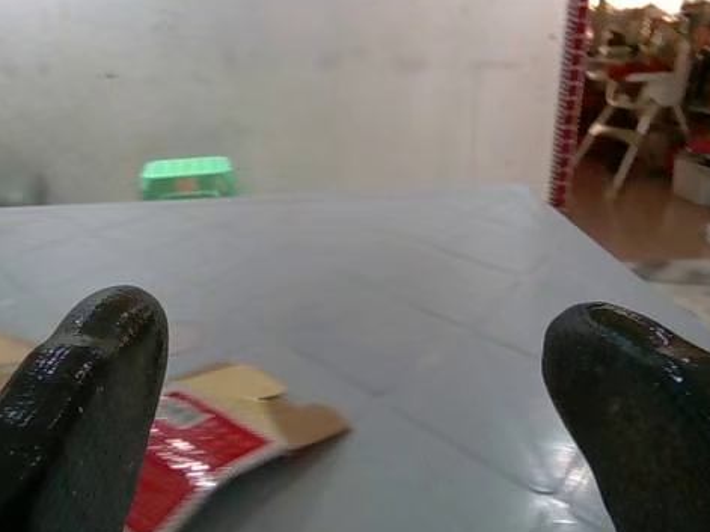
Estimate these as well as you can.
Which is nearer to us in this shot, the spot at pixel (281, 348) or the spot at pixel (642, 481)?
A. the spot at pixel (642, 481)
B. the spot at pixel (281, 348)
A
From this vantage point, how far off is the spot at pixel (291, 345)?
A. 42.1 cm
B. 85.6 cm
A
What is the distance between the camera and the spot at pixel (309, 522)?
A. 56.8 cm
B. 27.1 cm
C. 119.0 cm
B
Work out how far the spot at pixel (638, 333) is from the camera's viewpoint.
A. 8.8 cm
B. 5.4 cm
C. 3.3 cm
A
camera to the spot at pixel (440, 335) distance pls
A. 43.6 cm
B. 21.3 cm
A
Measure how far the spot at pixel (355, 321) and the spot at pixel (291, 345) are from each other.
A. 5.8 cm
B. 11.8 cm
A
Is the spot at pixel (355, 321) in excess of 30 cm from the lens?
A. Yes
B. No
A
